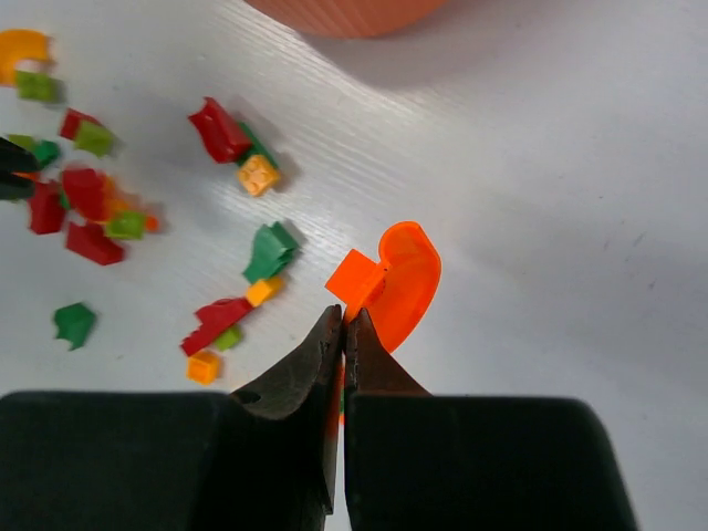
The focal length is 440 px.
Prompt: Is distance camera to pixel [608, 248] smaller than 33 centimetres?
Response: yes

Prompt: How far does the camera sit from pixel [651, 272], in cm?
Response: 20.3 centimetres from the camera.

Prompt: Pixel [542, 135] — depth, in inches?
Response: 8.0 inches.

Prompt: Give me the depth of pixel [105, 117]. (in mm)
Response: Close to 266 millimetres.

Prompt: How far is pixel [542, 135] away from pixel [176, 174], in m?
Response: About 0.205 metres apart.

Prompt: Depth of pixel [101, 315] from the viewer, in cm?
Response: The depth is 30.1 centimetres.

